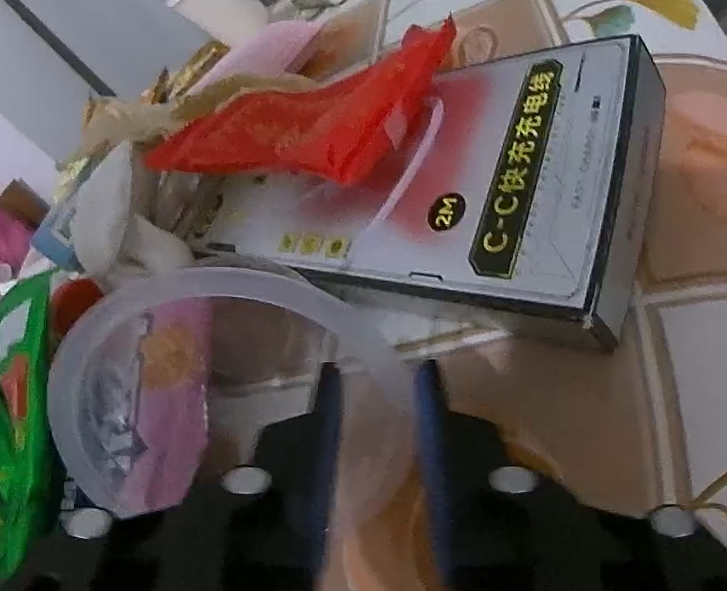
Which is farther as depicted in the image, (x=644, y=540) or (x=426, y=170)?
(x=426, y=170)

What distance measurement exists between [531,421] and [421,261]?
0.05m

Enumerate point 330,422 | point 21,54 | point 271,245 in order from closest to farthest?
point 330,422 → point 271,245 → point 21,54

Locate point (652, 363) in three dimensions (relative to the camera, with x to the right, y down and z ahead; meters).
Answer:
(0.066, 0.017, 0.107)

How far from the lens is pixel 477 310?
0.395 ft

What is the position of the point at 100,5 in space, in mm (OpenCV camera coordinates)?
(-665, -701, 1029)

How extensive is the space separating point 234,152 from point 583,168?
0.362ft

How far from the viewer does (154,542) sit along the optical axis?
0.07 m

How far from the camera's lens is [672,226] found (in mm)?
123

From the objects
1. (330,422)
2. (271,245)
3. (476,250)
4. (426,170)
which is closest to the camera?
(330,422)

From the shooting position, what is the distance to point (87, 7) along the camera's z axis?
103.1 cm

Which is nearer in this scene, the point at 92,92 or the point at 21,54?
the point at 21,54

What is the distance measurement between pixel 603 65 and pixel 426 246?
0.07m

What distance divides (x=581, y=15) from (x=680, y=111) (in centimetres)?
8.1

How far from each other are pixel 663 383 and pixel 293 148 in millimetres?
122

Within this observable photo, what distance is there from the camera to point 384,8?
31.4 cm

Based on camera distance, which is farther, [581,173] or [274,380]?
[274,380]

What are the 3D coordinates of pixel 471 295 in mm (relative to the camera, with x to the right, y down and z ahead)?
(24, 0, 117)

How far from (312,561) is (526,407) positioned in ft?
0.23

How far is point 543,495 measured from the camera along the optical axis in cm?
7.5

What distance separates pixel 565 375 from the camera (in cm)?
11.9

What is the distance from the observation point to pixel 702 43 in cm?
15.6

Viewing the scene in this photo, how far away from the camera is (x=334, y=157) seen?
0.14 metres
